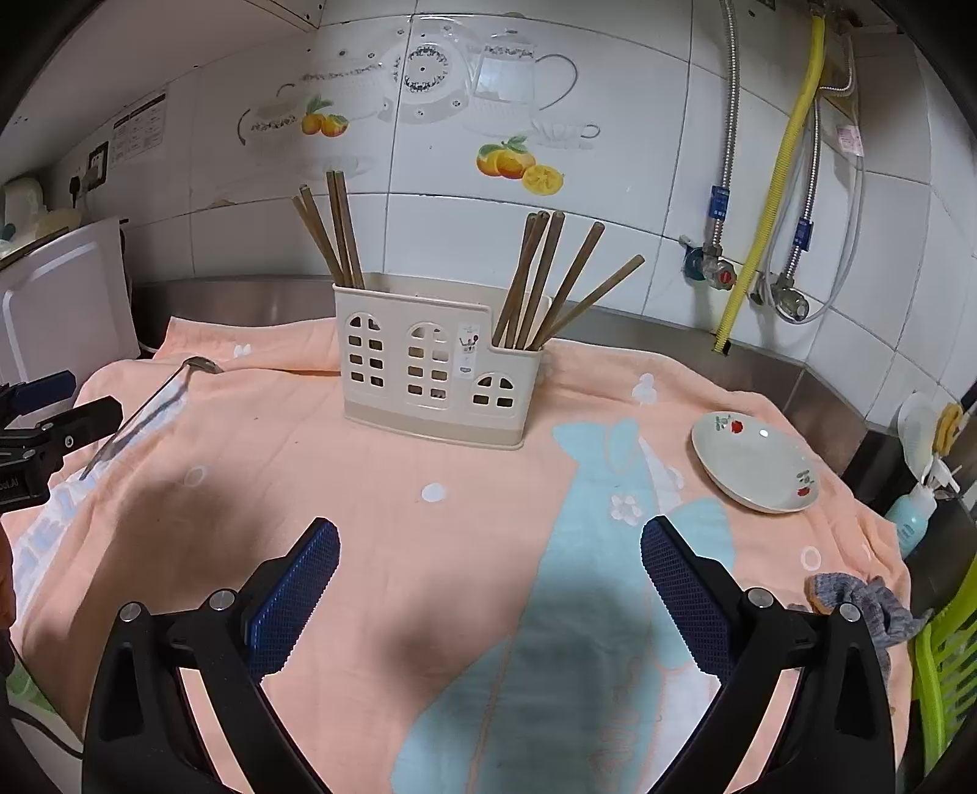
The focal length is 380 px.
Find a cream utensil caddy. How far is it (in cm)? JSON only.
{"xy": [431, 367], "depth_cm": 32.7}
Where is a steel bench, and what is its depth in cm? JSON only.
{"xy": [721, 361], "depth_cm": 43.8}
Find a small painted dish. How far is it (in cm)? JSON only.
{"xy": [753, 461], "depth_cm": 38.4}
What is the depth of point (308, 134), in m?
0.32
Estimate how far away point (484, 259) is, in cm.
41.8
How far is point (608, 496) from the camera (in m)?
0.33
